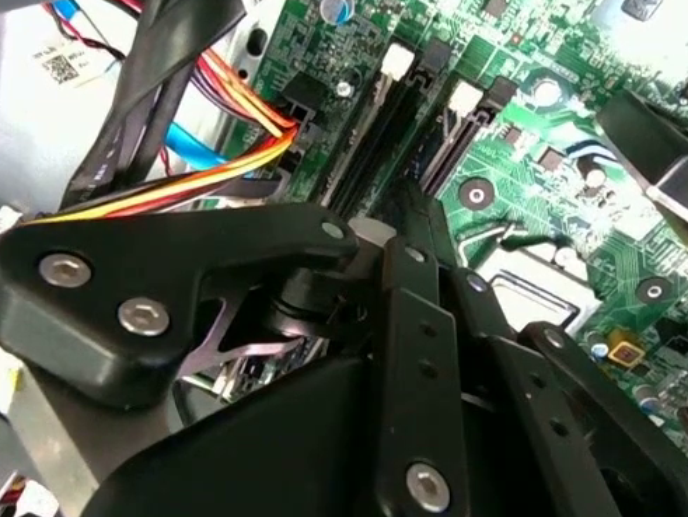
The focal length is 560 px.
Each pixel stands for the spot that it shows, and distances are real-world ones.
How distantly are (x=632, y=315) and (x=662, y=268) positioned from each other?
0.87 inches

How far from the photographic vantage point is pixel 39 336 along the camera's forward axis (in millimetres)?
69

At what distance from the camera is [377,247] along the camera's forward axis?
12.9cm

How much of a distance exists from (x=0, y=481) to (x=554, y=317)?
21.0cm

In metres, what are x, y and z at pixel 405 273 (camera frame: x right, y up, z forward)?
(0.012, -0.003, 0.111)

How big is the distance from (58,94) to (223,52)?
0.075m

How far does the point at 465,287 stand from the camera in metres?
0.123

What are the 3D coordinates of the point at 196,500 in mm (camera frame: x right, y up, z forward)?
(-15, -25, 58)

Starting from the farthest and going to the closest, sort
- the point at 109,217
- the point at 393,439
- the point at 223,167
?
the point at 223,167 > the point at 109,217 > the point at 393,439

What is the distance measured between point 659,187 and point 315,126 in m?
0.105

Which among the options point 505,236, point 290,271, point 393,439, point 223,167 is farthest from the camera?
point 505,236

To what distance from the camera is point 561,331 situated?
0.124 m

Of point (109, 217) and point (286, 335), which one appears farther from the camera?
point (286, 335)

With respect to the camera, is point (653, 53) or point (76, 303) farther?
point (653, 53)

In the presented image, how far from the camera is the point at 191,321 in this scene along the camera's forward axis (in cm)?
7.7

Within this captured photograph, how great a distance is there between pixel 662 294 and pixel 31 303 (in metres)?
0.197

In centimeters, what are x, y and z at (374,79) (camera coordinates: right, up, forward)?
(0.9, 5.2, 16.1)

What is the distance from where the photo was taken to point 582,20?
0.490 ft

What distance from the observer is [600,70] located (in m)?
0.156

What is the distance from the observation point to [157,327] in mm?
73

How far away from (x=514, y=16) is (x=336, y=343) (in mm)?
105

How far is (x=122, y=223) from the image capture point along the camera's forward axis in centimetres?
8.8

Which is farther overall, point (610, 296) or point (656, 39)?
point (610, 296)
